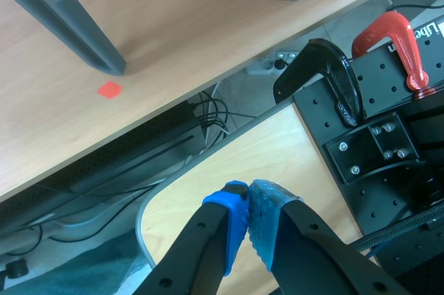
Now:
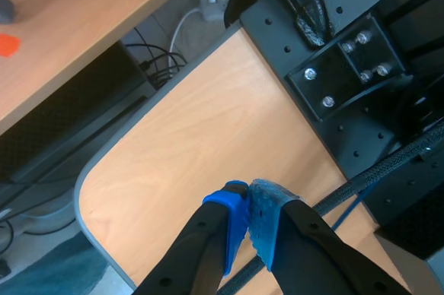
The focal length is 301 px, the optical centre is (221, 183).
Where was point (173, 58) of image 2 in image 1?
[215, 103]
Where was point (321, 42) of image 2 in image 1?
[355, 124]
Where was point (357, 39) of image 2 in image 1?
[383, 127]
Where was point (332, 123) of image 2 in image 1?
[356, 187]
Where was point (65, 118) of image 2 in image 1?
[128, 145]
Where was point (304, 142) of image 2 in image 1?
[331, 199]
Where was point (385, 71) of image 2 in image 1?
[403, 155]
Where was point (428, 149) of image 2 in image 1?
[434, 220]
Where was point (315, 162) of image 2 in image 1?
[338, 216]
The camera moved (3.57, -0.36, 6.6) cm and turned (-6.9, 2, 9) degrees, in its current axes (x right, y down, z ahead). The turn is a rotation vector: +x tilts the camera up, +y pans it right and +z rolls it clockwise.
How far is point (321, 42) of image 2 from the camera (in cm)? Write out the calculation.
Match in image 1: (355, 124)
Lens distortion: small
Corrected for the turn = (355, 124) rotated by (6.9, -2, -9) degrees = (333, 66)
Parallax in y = 66 - 42 = 24 px
Pixels from centre = 66 - 183 = -117 px
Depth = (focal length · move down - pixels from centre · move ahead) / parallax = (301 · (-0.36) - (-117) · 6.6) / 24 = (-108.36 - (-772.2)) / 24 = 663.84 / 24 = 27.7 cm
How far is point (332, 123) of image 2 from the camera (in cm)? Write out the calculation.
Match in image 1: (356, 187)
Lens distortion: small
Corrected for the turn = (356, 187) rotated by (6.9, -2, -9) degrees = (341, 131)
Parallax in x = 341 - 332 = 9 px, too small to triangulate
Depth ≈ 29.2 cm
